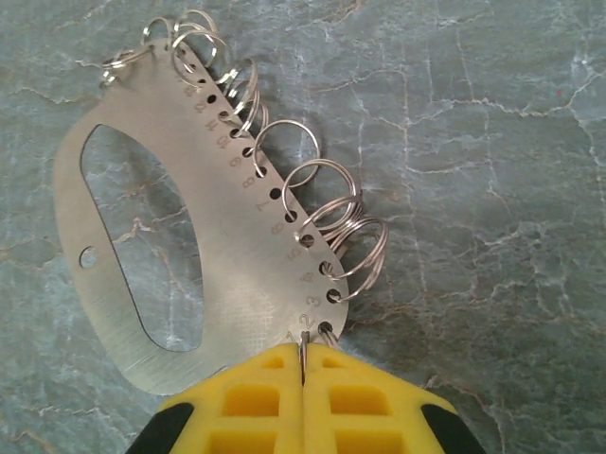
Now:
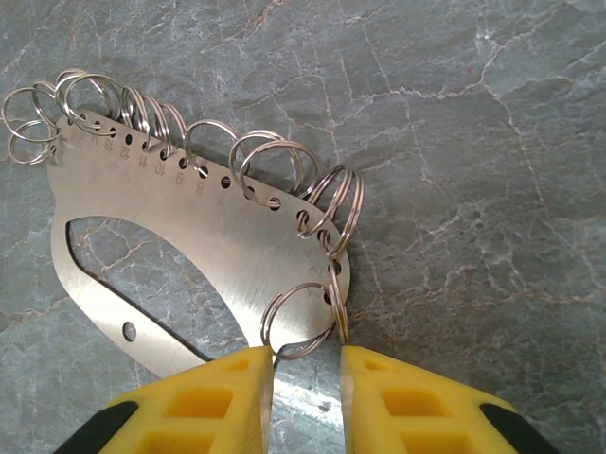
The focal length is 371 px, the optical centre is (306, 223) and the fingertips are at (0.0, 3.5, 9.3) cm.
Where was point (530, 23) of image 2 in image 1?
out of view
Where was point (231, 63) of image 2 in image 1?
[315, 45]
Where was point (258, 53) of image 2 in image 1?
[344, 40]
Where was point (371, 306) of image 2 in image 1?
[413, 303]
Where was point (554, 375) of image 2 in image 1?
[584, 400]
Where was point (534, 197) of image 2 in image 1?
[600, 228]
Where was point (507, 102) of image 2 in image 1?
[591, 130]
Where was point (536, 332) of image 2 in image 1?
[574, 357]
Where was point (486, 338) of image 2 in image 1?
[522, 353]
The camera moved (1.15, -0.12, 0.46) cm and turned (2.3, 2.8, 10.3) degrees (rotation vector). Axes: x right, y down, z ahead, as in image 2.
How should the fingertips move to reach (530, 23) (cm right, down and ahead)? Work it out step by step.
In image 1: out of view, so can't triangulate
Estimated depth ≈ 8.6 cm
Right of the camera = (x − centre x) × depth / focal length = (530 − 306) × 8.6 / 371 = 5.2 cm
Down from the camera = (y − centre y) × depth / focal length = (23 − 223) × 8.6 / 371 = -4.6 cm
Offset = (right, down, depth) − fingertips = (5.2, -4.6, 8.6) − (0.0, 3.5, 9.3) = (5.2, -8.1, -0.7) cm
Would closing now pinch that exact spot? no
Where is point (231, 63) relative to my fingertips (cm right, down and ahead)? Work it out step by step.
In image 1: (315, 45)
Lens distortion: small
Without the rotation = (315, 45) rotated by (-2.3, -2.8, -10.3) degrees = (267, 65)
Shift in x = 267 − 231 = 36 px
Pixels from centre = 267 − 306 = -39 px
Depth = (focal length × move right − pixels from centre × move ahead) / shift = (371 × 1.15 − (-39) × 0.46) / 36 = (426.65 − (-17.94)) / 36 = 444.59 / 36 = 12.3 cm
Right of the camera = (x − centre x) × depth / focal length = (231 − 306) × 12.3 / 371 = -2.5 cm
Down from the camera = (y − centre y) × depth / focal length = (63 − 223) × 12.3 / 371 = -5.3 cm
Offset = (right, down, depth) − fingertips = (-2.5, -5.3, 12.3) − (0.0, 3.5, 9.3) = (-2.5, -8.8, 3.0) cm
Would closing now pinch that exact spot? no
